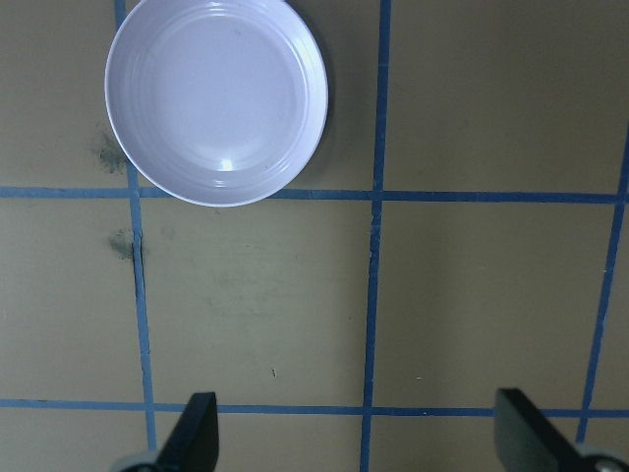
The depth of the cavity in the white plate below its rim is 23 mm.
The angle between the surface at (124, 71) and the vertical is 55°.
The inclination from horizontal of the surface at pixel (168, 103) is 5°.
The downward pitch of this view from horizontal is 77°.
